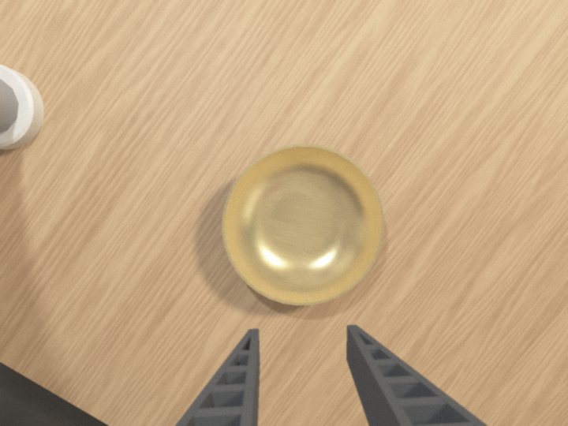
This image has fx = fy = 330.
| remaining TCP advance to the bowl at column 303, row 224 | 11.4 inches. |
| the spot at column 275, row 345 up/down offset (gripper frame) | 6.7 inches down. |
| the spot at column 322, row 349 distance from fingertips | 13.3 inches. |
